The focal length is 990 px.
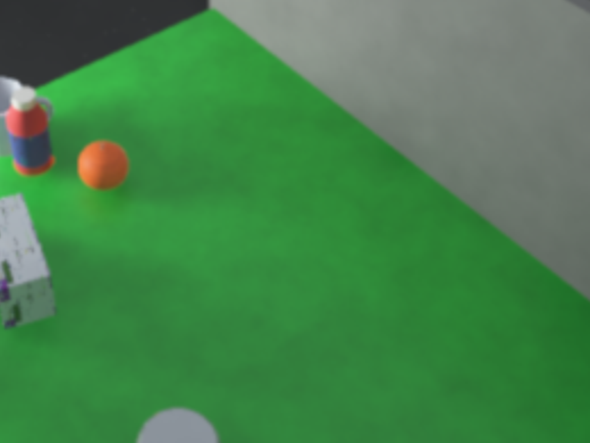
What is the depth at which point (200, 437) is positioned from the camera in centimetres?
103.0

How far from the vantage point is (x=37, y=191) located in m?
1.27

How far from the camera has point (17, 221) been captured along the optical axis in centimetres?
114.0

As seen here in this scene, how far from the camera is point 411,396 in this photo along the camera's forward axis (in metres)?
1.13

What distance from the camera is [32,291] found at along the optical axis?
1102 mm

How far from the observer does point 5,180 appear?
1.28 metres
